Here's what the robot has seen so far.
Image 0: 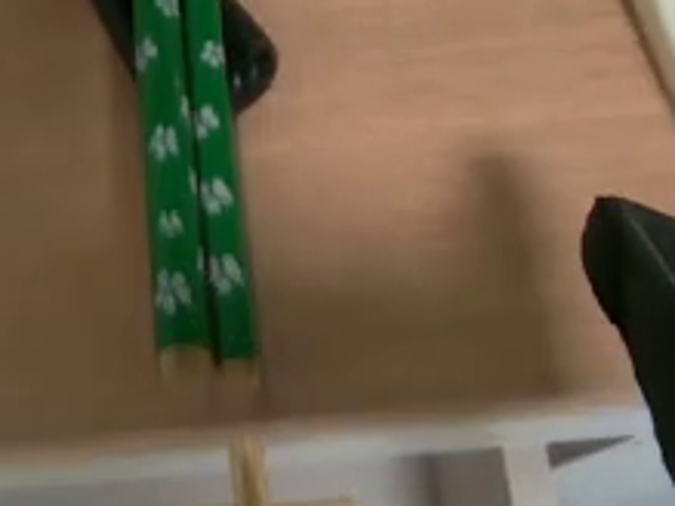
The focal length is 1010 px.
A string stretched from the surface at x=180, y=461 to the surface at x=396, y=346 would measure 38 millimetres.
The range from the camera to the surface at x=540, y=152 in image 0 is 170 millimetres.
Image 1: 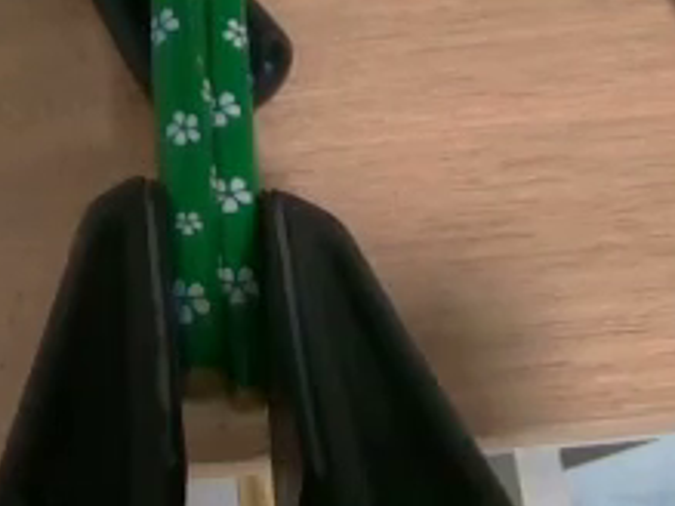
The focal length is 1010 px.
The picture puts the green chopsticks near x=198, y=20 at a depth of 145 millimetres.
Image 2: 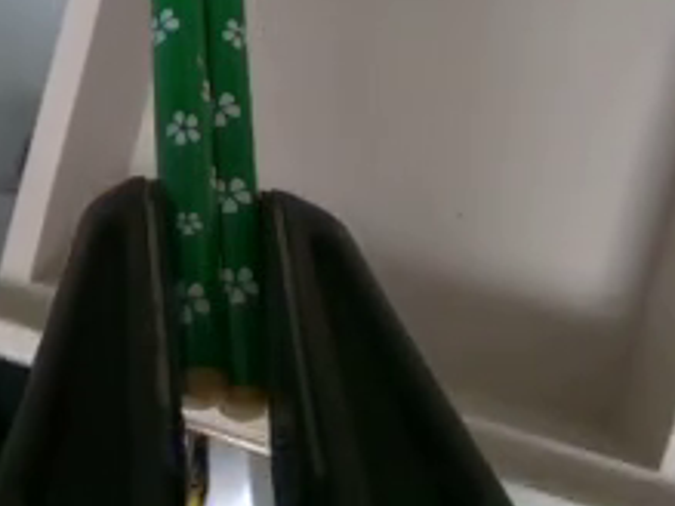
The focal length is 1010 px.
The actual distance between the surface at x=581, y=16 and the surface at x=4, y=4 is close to 620 millimetres.
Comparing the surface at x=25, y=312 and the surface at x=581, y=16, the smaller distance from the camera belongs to the surface at x=25, y=312.
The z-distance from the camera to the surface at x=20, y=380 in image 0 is 154 millimetres.
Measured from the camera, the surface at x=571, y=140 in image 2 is 629 millimetres away.
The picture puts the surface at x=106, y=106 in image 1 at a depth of 153 millimetres.
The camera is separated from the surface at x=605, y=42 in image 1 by 163 millimetres.
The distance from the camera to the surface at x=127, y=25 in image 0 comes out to 168 millimetres.
